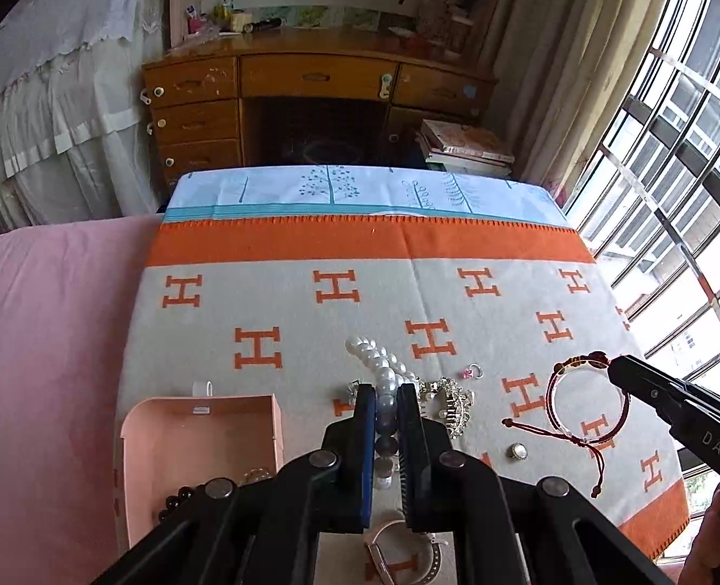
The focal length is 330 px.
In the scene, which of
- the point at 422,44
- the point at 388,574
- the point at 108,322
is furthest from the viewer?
the point at 422,44

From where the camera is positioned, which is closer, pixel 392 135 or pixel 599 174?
pixel 599 174

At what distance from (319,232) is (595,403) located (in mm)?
397

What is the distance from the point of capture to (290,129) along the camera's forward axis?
1.20m

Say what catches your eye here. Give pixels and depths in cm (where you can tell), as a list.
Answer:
- wooden desk (316,80): 88.7 cm
- pearl bracelet (381,372)
- pink box (203,432): 24.6 cm
- H-pattern blanket (284,313): 33.3 cm
- red bead bracelet (587,399)

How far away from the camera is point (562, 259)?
0.44m

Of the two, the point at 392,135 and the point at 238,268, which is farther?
the point at 392,135

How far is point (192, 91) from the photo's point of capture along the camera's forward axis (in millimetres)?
838

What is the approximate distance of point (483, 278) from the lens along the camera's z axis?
0.40 meters

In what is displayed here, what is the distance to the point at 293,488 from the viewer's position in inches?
2.61

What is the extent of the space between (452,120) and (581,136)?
20.42 inches

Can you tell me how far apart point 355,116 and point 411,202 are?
2.692ft

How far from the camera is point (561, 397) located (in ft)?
1.00

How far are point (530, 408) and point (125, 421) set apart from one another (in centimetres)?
37.4

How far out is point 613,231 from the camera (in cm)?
74.4

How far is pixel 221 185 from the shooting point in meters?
0.45

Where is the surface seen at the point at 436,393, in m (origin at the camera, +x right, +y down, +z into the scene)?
(0.071, 0.094, 0.296)

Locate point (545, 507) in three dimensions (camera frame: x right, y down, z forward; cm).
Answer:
(4.2, 4.9, 5.6)
